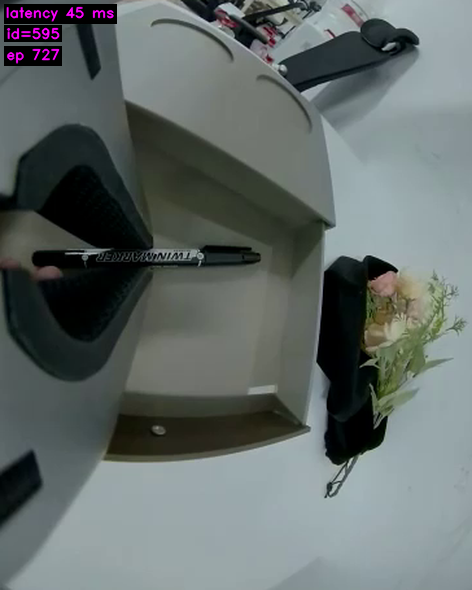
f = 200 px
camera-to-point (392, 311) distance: 19.8 cm
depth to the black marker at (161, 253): 11.4 cm
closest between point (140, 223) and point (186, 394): point (140, 223)
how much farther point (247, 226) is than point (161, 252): 4.6 cm
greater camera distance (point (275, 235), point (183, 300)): point (275, 235)
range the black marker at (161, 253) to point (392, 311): 25.4 cm
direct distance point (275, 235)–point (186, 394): 15.0 cm
